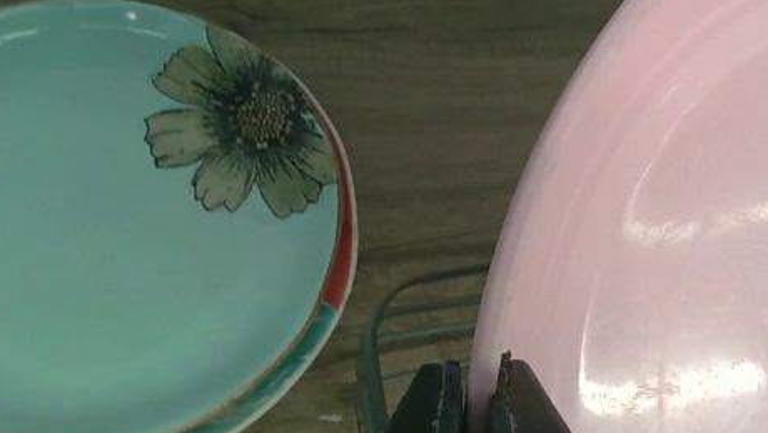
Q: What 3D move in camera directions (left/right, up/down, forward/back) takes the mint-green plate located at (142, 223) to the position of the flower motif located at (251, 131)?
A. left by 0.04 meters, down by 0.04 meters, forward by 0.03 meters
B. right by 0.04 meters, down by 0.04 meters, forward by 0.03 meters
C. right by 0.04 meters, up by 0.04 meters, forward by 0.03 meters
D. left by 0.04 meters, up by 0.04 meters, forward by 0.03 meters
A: C
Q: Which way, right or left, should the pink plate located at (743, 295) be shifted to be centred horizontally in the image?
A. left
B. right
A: A
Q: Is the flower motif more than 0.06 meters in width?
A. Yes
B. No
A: A
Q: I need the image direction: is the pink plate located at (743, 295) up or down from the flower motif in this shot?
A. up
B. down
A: B
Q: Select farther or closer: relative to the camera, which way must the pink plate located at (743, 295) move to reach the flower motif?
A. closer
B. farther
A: B
